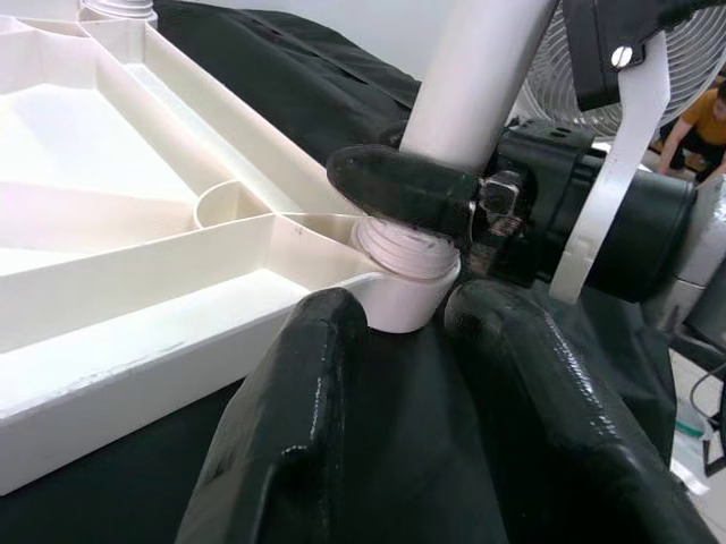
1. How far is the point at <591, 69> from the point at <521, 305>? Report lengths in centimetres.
7.1
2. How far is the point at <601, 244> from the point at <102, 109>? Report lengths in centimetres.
24.7
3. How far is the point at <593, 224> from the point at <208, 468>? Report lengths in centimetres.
10.5
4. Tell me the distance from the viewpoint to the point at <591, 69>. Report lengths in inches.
4.5
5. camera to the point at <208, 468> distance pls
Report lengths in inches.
2.4
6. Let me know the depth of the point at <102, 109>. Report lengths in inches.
9.5
